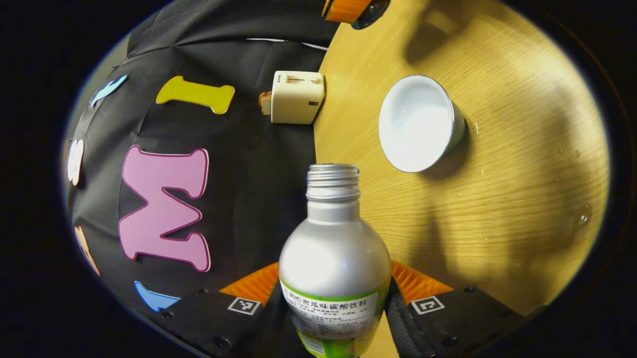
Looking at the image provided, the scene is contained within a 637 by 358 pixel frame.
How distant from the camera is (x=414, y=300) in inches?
2.46

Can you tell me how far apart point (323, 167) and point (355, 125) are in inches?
8.89

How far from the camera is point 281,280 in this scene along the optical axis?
0.087m

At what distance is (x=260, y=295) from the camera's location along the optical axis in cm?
7.9

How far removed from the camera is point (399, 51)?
5.77 inches

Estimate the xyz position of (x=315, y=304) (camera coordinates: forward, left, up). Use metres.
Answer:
(0.070, 0.003, -0.070)

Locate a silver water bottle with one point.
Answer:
(334, 264)

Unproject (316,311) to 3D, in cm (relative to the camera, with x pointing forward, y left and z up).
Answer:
(6.9, 0.3, -7.6)

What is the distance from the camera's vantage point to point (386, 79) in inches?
7.31

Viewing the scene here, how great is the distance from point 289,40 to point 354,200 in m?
0.679

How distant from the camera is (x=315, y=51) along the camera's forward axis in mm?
502

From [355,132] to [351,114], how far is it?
43mm

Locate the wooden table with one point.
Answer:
[513, 195]

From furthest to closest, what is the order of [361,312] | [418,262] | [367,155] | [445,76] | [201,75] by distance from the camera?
[201,75] > [367,155] > [418,262] > [445,76] > [361,312]

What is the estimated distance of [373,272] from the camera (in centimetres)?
7.4

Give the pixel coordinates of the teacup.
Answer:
[419,123]

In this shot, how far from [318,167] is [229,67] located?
0.602 metres

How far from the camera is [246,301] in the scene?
0.069 metres

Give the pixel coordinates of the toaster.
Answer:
(296, 97)

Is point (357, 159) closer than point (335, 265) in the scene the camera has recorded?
No

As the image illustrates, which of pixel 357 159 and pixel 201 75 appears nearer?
pixel 357 159
